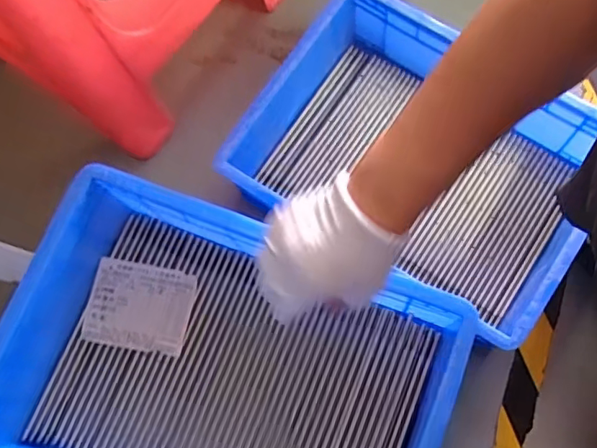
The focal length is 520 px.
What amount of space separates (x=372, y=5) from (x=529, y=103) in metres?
0.38

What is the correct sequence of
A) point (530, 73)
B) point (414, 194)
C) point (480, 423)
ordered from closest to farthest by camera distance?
point (530, 73) < point (414, 194) < point (480, 423)

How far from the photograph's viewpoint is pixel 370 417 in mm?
513

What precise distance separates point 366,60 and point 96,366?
51.2cm

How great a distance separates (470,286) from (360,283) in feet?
0.97

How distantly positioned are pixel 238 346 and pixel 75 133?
52.6 cm

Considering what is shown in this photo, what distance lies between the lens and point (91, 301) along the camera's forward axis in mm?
576

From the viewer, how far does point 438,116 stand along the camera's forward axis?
35.2cm

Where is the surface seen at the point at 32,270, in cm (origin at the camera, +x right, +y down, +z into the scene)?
(-25.4, 4.8, 53.9)

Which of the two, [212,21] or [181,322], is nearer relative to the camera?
[181,322]

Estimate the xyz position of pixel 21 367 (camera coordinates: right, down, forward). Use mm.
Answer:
(-265, 141, 532)

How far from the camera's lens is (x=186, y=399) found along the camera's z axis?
53.7cm

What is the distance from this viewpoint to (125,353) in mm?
557

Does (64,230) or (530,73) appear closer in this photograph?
(530,73)

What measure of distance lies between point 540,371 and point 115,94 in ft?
2.02

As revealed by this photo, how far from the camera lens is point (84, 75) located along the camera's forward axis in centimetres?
61.5

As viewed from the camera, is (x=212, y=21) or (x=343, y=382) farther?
(x=212, y=21)

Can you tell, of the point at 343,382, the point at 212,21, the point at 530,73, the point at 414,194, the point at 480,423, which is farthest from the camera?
the point at 212,21

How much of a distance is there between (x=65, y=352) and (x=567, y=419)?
1.905ft

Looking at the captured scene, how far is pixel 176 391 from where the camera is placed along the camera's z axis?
1.769 ft

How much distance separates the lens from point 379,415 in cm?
51.3

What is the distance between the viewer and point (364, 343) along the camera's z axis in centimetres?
52.7

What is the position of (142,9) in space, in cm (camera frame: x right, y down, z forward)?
(-16.5, -23.0, 61.1)
